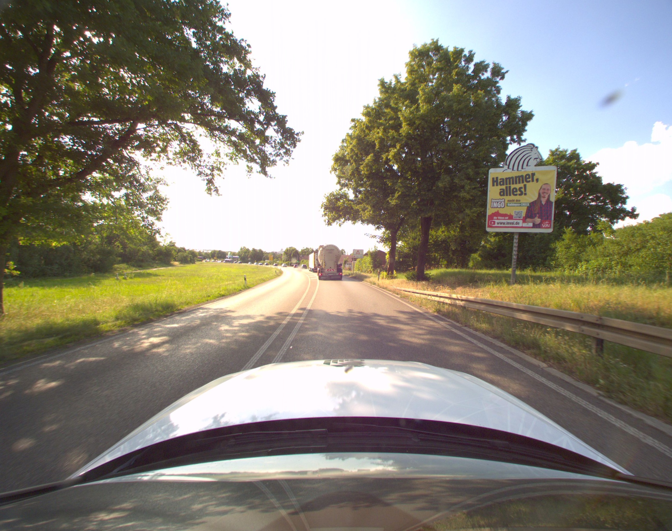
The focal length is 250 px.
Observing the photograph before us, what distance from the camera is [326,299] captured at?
11.6 meters

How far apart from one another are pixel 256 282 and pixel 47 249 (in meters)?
14.4

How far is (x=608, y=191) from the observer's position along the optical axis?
29.1m

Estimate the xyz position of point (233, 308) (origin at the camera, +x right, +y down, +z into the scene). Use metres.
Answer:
(-3.95, 1.62, 9.24)

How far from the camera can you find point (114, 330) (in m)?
6.59

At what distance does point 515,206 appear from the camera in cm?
1083

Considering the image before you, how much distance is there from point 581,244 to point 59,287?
1900 inches

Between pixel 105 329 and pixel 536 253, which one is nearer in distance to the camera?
pixel 105 329

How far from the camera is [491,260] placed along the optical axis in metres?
46.5

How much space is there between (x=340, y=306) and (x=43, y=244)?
1039 centimetres

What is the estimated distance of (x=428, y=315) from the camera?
7521 mm

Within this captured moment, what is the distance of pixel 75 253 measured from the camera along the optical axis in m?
39.4

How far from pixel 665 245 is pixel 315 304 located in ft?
73.8

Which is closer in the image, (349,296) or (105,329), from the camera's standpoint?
(105,329)

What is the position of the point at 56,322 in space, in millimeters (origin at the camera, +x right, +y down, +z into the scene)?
(-7894, 1591, 6983)

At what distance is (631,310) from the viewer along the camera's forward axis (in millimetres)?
4716

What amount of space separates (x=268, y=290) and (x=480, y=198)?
12881 mm

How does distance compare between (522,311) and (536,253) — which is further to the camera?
(536,253)

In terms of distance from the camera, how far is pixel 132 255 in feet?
214

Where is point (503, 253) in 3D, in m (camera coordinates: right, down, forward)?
(32.69, -2.05, 50.37)

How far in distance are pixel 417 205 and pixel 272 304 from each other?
30.2 feet

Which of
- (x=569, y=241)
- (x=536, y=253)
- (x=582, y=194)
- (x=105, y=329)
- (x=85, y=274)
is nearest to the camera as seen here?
(x=105, y=329)

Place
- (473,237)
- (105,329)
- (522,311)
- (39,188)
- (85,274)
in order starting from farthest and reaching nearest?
(85,274), (473,237), (39,188), (105,329), (522,311)
